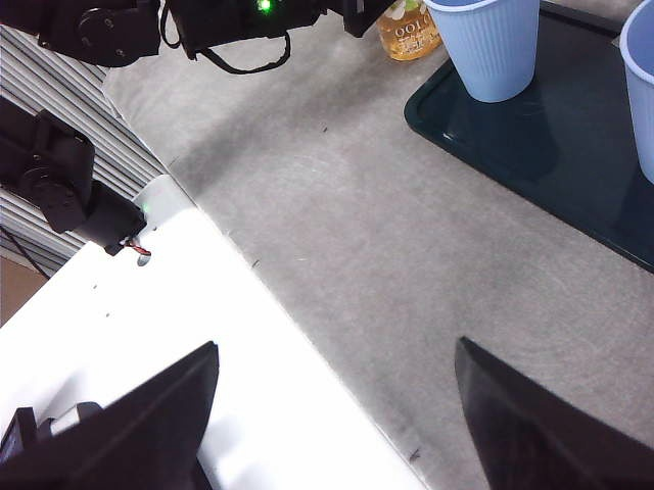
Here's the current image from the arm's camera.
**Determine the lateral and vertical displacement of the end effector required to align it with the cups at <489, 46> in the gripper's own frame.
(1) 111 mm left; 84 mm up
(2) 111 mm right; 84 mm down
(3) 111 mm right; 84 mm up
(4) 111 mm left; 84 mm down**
(3)

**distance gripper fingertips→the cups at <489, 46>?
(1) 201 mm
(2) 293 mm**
(2)

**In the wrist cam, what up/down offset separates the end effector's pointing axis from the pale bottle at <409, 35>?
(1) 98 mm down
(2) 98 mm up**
(2)

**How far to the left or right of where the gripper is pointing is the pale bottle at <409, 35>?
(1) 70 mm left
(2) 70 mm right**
(2)

